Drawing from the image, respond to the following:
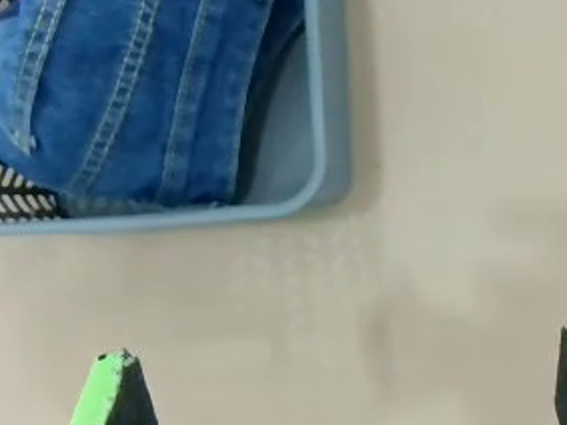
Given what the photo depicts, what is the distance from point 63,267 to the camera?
1.581ft

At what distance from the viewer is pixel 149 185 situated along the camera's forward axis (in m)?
0.40

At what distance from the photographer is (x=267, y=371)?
1.450ft

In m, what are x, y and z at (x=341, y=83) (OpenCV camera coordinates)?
(0.030, -0.068, 0.382)

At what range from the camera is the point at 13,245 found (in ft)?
1.62

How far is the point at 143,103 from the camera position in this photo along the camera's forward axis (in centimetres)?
36.2

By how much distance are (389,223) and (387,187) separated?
2.1 cm

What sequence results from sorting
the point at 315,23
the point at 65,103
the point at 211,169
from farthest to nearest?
1. the point at 211,169
2. the point at 65,103
3. the point at 315,23

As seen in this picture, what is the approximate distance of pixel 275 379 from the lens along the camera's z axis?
0.44 metres

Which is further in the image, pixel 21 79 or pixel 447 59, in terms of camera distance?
pixel 447 59

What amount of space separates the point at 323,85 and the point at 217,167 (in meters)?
0.11

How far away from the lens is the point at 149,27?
1.128 feet

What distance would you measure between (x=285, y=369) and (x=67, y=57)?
0.23m

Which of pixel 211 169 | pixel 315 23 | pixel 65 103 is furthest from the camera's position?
pixel 211 169

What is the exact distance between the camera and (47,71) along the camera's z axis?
1.064ft

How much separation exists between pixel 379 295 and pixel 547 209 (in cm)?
11.1

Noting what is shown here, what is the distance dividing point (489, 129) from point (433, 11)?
0.08 m

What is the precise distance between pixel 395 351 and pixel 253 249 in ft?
0.35

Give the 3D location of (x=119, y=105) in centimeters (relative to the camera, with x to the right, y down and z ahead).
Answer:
(-8.3, -5.2, 35.6)

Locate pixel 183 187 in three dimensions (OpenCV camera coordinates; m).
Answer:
(-0.056, -0.014, 0.407)

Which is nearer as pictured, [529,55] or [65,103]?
[65,103]

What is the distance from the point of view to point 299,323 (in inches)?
17.24
